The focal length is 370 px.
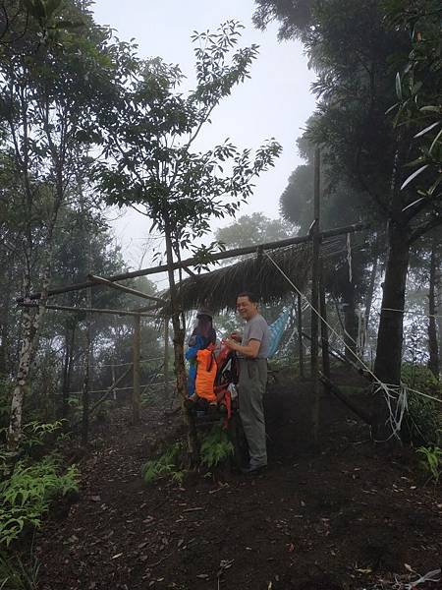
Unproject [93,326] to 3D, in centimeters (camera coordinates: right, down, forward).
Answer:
(-534, 134, 1555)

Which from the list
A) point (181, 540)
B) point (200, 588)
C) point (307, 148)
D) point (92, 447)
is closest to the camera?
point (200, 588)

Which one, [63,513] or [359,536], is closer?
[359,536]

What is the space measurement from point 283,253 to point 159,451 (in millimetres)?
3290

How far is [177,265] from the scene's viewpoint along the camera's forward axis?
4594mm

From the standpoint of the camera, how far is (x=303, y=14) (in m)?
9.65

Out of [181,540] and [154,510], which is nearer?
[181,540]

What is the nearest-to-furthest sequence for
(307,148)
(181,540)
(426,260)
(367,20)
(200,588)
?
(200,588)
(181,540)
(367,20)
(426,260)
(307,148)

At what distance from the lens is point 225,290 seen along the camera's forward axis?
614 cm

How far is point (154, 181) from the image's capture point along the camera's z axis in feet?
12.9

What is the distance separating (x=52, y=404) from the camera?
24.0ft

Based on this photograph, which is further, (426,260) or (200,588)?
(426,260)

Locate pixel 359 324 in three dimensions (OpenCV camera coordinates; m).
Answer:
(1.66, 0.36, 4.43)

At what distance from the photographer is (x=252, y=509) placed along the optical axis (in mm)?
3166

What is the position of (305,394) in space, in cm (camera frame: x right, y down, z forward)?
(131, 153, 570)

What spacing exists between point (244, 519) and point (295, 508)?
0.45 meters

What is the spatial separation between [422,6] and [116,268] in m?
12.2

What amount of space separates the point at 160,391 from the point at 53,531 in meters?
7.76

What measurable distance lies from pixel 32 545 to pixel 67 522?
0.40 m

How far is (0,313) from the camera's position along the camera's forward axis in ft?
34.2

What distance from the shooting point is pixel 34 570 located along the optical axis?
3023mm

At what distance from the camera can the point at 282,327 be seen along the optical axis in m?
9.09

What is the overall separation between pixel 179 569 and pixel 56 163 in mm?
5619
